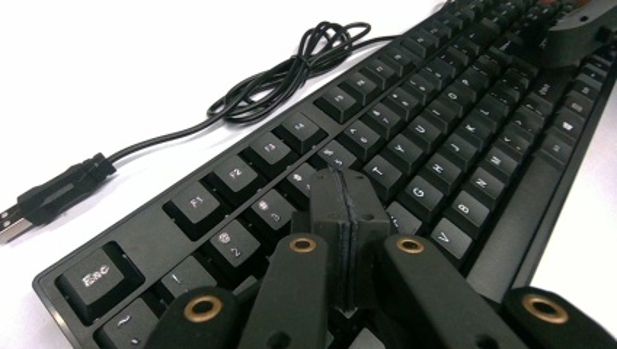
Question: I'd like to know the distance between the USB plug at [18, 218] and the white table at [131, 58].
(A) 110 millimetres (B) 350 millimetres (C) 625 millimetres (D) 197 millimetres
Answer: (A)

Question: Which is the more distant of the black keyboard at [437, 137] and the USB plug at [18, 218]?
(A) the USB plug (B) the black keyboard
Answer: (B)

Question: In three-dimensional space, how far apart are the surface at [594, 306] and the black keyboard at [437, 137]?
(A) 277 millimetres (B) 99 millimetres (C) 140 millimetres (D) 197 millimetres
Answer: (B)

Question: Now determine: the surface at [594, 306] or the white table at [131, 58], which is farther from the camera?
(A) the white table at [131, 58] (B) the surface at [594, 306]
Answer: (A)

